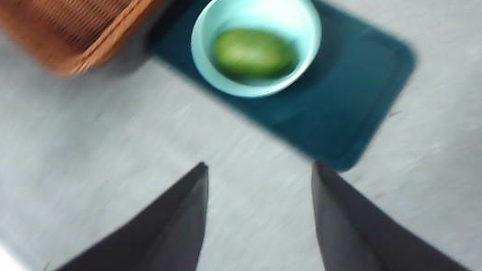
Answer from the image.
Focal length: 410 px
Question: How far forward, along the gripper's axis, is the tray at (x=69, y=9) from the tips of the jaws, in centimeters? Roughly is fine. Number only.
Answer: 39

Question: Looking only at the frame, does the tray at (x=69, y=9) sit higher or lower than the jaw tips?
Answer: higher

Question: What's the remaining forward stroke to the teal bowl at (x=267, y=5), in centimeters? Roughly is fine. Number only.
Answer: 32

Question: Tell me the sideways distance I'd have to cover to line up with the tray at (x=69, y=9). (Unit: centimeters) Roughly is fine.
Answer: 23 left

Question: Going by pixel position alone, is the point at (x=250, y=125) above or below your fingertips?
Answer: above

